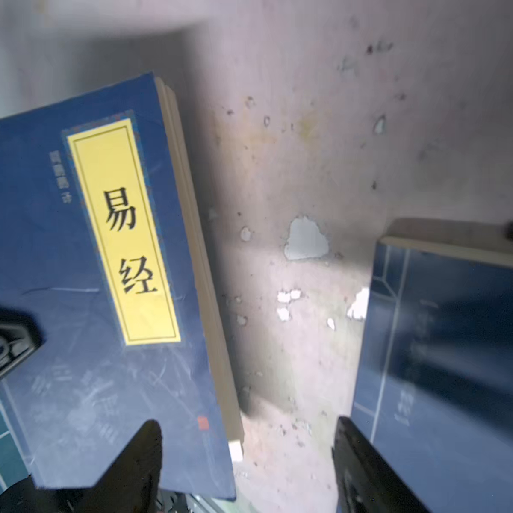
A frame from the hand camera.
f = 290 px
end effector lateral offset to the topmost book (millimeters) = left by 84
forward distance from fingertips along the approach axis to the topmost book (millimeters) = 66
